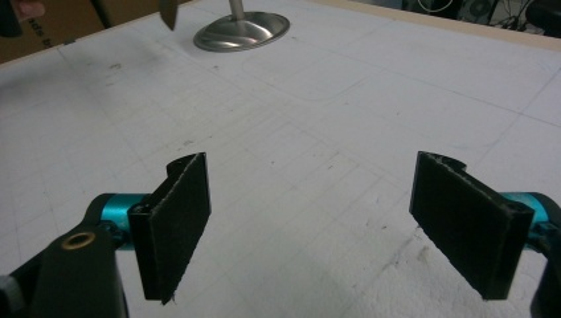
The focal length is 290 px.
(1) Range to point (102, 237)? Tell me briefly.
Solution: I'd say 6.3 cm.
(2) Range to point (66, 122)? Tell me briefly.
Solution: I'd say 30.9 cm.
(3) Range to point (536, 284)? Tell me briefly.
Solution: I'd say 13.6 cm.
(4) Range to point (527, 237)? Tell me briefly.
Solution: I'd say 6.6 cm.
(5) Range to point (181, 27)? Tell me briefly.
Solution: I'd say 49.6 cm.
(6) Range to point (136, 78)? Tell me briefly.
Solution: I'd say 36.6 cm.
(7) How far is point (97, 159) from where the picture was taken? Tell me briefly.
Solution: Point (97, 159) sits about 25.5 cm away.
